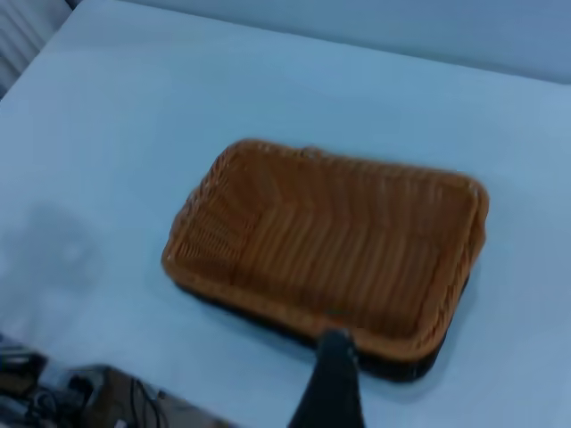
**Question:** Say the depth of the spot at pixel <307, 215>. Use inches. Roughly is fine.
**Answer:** 26 in

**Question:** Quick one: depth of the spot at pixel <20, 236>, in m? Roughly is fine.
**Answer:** 0.78 m

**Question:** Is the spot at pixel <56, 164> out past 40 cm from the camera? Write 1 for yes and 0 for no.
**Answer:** 1

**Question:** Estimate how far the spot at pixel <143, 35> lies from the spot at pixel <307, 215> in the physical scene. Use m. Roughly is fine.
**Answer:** 0.49 m

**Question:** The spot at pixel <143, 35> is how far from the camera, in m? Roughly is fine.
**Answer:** 0.93 m

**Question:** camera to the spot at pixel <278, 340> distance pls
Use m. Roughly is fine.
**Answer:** 0.63 m

